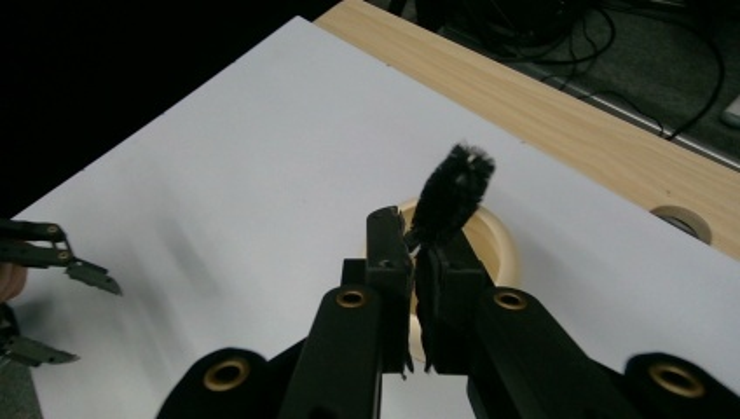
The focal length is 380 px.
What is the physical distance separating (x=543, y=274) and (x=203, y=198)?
0.360m

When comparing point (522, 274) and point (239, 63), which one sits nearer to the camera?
point (522, 274)

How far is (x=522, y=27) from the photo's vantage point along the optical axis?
1316mm

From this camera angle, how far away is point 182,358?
34.1 centimetres

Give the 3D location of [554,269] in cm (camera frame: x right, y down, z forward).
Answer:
(15.2, 4.8, 30.8)

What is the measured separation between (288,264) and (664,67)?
56.68 inches

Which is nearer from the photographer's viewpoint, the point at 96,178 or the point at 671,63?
the point at 96,178

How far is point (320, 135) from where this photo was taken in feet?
1.433

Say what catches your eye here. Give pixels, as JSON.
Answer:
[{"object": "brush", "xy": [454, 194]}]

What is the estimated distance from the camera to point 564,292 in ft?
0.976

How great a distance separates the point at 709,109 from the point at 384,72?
1.186m

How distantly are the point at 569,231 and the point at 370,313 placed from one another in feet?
1.006

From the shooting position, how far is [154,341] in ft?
1.168

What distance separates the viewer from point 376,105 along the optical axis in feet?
1.439

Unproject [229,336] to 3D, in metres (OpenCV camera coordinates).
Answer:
(-0.125, 0.113, 0.340)

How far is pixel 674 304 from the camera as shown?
277 millimetres

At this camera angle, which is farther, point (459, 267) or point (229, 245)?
point (229, 245)

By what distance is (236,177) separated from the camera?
1.430ft
